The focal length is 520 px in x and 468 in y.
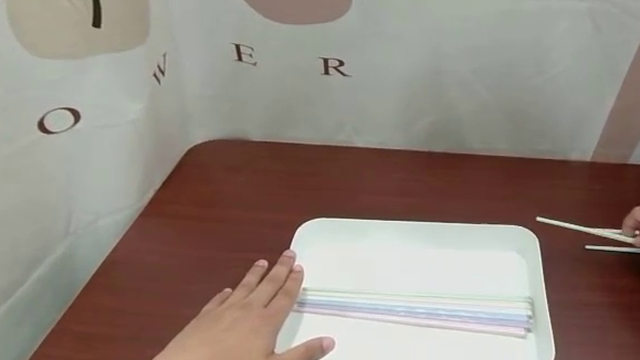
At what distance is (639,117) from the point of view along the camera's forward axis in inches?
23.76

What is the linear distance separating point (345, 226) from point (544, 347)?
25.5 cm

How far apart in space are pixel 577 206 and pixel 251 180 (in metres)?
0.435

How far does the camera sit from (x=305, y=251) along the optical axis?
1.953 ft

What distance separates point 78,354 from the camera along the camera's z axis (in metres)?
0.593

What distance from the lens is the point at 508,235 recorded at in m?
0.582

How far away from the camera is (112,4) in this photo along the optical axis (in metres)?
0.575

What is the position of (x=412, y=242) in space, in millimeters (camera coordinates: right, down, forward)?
(104, 80, 593)

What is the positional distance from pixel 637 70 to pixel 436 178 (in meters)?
0.306

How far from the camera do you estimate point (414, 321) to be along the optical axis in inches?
20.80

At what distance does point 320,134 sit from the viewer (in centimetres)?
75.7

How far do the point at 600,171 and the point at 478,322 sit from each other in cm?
32.3

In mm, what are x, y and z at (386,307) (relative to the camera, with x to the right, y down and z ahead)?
(69, 145, 549)

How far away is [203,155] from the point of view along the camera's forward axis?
787mm

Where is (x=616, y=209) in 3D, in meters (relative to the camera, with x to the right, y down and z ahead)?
(0.375, 0.046, 0.608)

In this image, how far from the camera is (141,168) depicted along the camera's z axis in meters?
0.694
